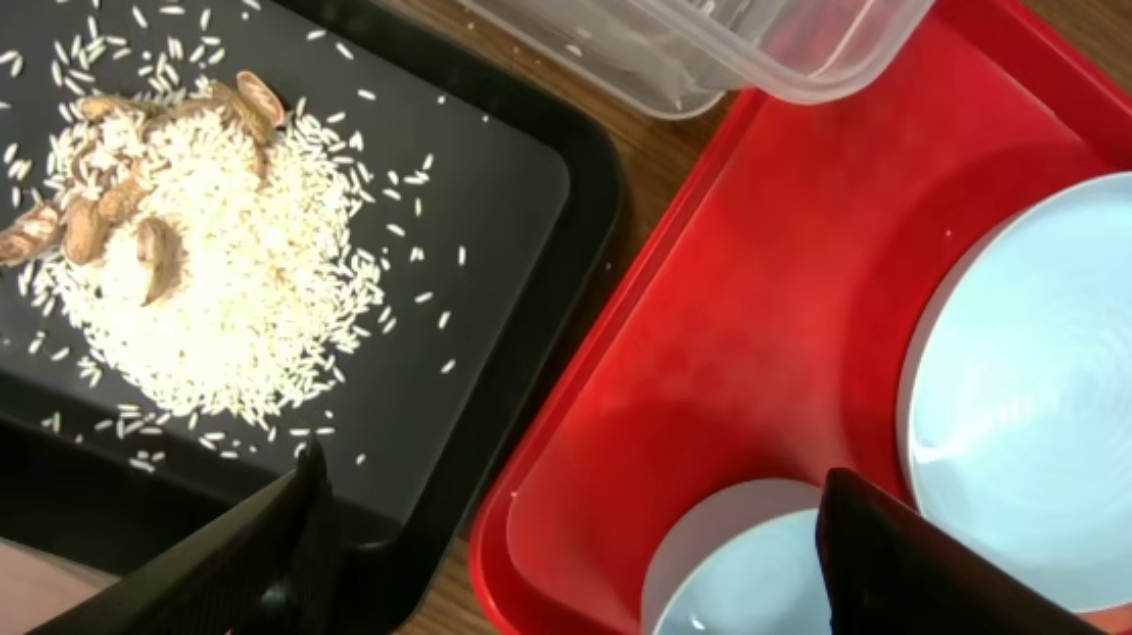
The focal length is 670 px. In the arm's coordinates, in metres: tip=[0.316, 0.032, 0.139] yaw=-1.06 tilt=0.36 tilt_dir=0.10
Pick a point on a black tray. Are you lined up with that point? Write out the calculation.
Black tray: pixel (27, 484)
Going straight down, the gripper lands at: (517, 315)
Offset right in the picture ≈ -0.155 m
Offset up in the picture ≈ -0.050 m
Picture right, in the arm's axes = (cos(yaw), sin(yaw)) = (cos(-1.06), sin(-1.06)) = (0.489, -0.872)
Picture up, in the arm's axes = (-sin(yaw), cos(yaw)) = (0.872, 0.489)
Move = offset right × picture right + offset up × picture up = -0.155 × (0.489, -0.872) + (-0.050) × (0.872, 0.489) = (-0.119, 0.111) m
New position = tip + move = (0.316, 0.032) + (-0.119, 0.111) = (0.197, 0.143) m
Distance to move = √((-0.119)² + 0.111²) = 0.163 m
Lined up (within 0.02 m)? 0.163 ≥ 0.02, so no
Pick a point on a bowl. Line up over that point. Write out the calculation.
Bowl: pixel (1065, 409)
Going straight down, the gripper lands at: (517, 315)
Offset right in the picture ≈ 0.236 m
Offset up in the picture ≈ -0.047 m
Picture right, in the arm's axes = (cos(yaw), sin(yaw)) = (cos(-1.06), sin(-1.06)) = (0.489, -0.872)
Picture up, in the arm's axes = (-sin(yaw), cos(yaw)) = (0.872, 0.489)
Move = offset right × picture right + offset up × picture up = 0.236 × (0.489, -0.872) + (-0.047) × (0.872, 0.489) = (0.074, -0.229) m
New position = tip + move = (0.316, 0.032) + (0.074, -0.229) = (0.390, -0.197) m
Distance to move = √(0.074² + (-0.229)²) = 0.241 m
Lined up before the move (within 0.02 m)? 0.241 ≥ 0.02, so no
